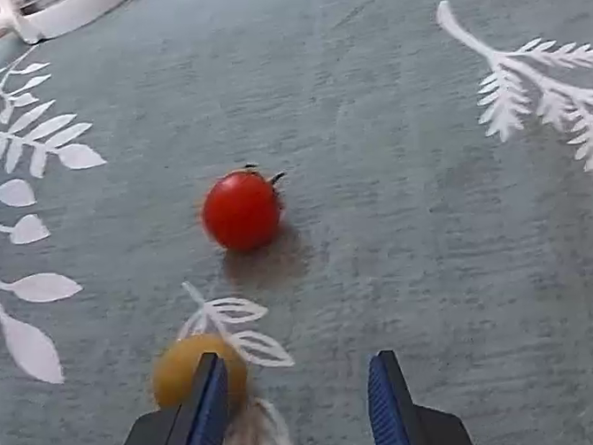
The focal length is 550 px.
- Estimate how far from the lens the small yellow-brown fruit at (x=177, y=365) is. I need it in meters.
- 0.146 m.
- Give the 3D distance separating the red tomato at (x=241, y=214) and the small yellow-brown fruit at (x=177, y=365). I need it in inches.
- 2.3 in.
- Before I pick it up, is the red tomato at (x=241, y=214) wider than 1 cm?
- Yes.
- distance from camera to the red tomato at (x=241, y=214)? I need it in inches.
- 7.3 in.
